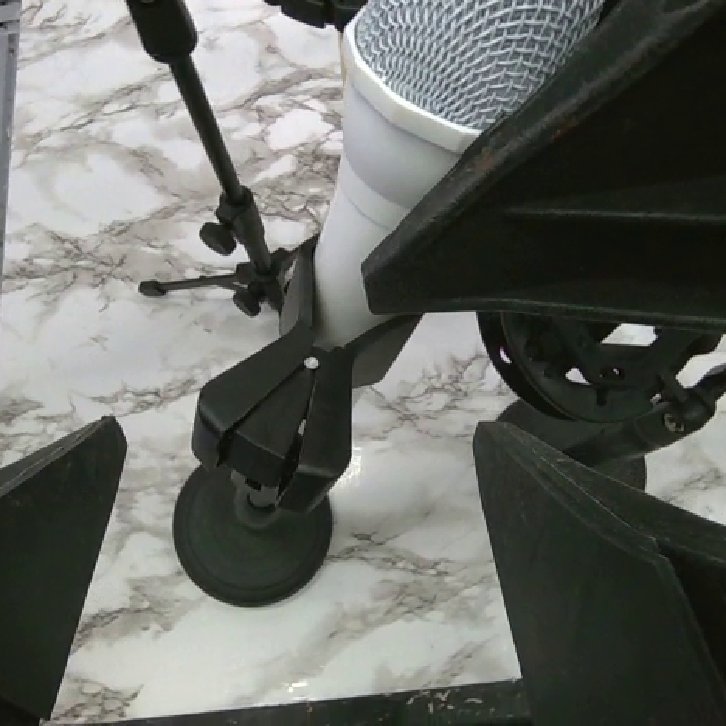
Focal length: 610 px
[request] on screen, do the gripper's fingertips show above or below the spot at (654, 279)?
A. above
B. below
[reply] B
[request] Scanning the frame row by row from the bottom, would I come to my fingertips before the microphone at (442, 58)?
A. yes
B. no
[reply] A
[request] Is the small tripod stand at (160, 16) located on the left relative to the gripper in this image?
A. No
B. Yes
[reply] B
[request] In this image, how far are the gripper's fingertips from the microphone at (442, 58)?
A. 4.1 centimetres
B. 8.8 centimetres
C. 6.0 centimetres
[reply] B
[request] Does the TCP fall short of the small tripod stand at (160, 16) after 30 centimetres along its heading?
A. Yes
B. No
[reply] B
